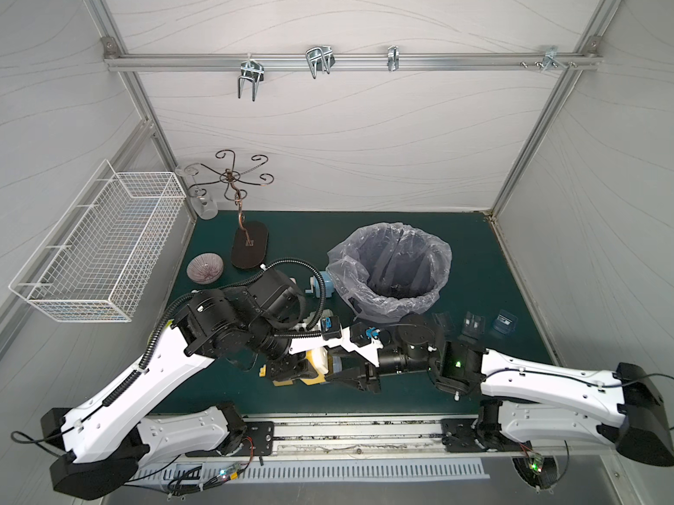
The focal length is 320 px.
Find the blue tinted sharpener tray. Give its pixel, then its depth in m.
(505, 319), 0.949 m
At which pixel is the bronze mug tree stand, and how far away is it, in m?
(250, 239), 1.113 m
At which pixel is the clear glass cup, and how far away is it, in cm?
(201, 202), 98.7 cm
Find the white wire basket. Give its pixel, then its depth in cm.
(97, 264), 69.7 cm
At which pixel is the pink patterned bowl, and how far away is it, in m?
(204, 268), 1.047 m
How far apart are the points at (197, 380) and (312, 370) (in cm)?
20.9
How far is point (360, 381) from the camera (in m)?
0.57
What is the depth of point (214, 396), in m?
0.78
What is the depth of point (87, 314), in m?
0.58
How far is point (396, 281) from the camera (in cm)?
90.4
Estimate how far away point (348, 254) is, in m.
0.74
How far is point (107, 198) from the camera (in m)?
0.75
